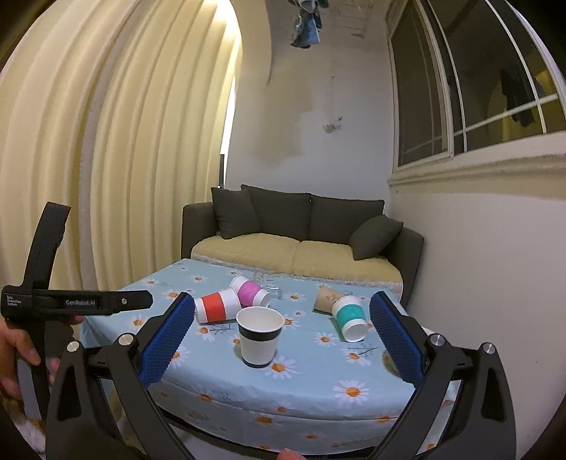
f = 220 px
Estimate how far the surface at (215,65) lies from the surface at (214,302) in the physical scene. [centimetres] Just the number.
179.7
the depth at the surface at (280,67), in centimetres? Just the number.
153.1
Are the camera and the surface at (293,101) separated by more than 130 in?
no
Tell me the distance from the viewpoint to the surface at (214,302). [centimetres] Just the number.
42.2
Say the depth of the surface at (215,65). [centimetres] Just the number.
130.6
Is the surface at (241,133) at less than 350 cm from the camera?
yes
